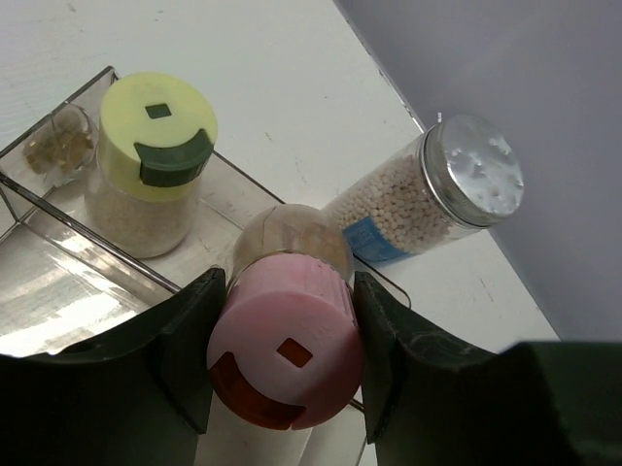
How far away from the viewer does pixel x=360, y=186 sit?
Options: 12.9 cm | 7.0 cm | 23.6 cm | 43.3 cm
23.6 cm
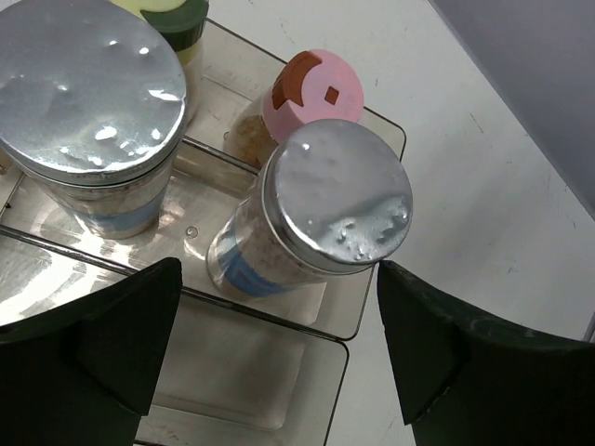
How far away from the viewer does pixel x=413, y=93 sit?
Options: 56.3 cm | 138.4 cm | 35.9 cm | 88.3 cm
35.9 cm
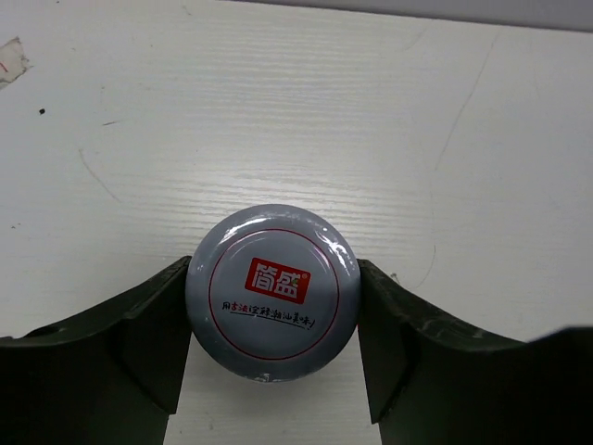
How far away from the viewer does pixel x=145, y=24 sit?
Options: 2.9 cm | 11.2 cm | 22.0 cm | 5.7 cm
22.0 cm
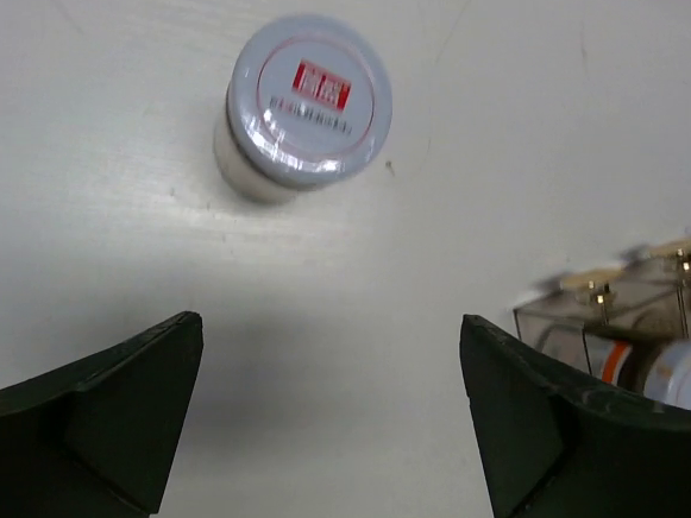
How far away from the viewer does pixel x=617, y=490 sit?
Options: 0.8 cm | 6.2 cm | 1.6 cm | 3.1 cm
6.2 cm
